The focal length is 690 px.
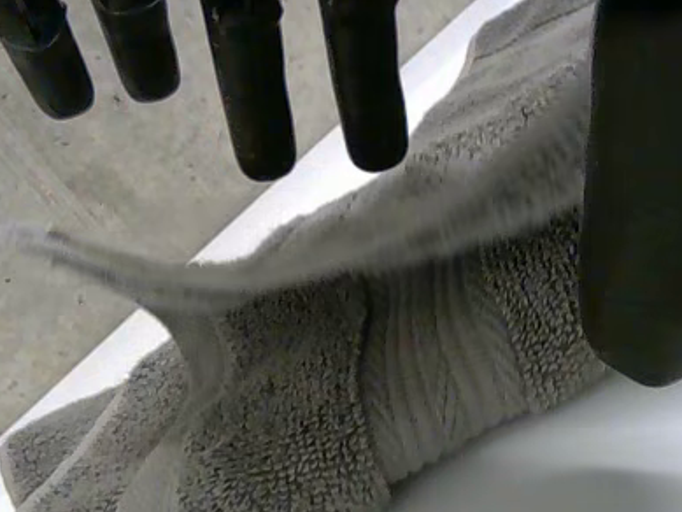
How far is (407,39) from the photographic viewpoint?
2.831 ft

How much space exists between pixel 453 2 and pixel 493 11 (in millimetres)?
96

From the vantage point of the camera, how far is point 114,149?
62.2cm

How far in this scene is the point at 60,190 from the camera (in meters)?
0.589

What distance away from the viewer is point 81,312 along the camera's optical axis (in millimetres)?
584

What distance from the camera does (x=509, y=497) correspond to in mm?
150

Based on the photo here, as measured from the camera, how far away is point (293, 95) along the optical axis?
748 millimetres

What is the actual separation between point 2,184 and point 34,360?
14.4 centimetres

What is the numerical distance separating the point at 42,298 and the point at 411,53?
20.84 inches

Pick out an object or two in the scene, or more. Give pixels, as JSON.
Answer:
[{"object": "towel", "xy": [318, 393]}]

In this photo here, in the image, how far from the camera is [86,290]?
1.931ft

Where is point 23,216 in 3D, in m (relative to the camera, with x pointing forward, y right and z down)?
(0.569, -0.260, -0.032)

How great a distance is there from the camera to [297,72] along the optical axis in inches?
29.69

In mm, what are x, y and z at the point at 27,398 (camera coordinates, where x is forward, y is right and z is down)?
(546, -250, 114)

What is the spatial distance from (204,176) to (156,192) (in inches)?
2.05
